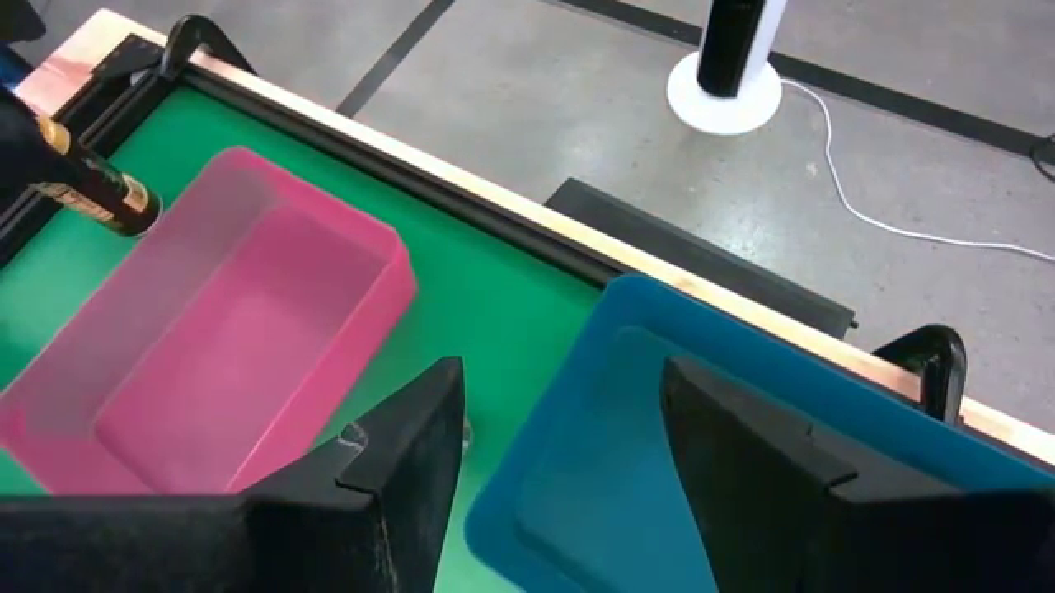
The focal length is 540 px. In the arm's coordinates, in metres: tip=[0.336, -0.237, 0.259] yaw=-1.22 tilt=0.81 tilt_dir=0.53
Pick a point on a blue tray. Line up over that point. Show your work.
Blue tray: at (614, 453)
Going straight down, the gripper lands at: (615, 492)
Gap right in the picture ~ 0.001 m
Gap up in the picture ~ 0.025 m
Picture right, in the arm's axes = (cos(yaw), sin(yaw)) = (cos(-1.22), sin(-1.22)) = (0.344, -0.939)
Picture up, in the arm's axes = (-sin(yaw), cos(yaw)) = (0.939, 0.344)
Move = gap right * picture right + gap up * picture up = 0.001 * (0.344, -0.939) + 0.025 * (0.939, 0.344) = (0.024, 0.008) m
Target = tip + move = (0.336, -0.237) + (0.024, 0.008) = (0.360, -0.229) m
Distance to move = sqrt(0.024**2 + 0.008**2) = 0.025 m
Lined up before moving (within 0.02 m)? 0.025 >= 0.02, so no
